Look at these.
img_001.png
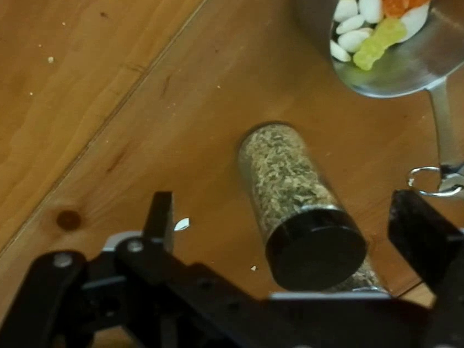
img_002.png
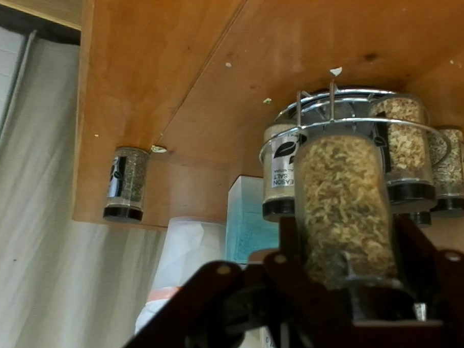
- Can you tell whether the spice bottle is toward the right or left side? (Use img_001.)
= right
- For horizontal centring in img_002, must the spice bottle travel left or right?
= right
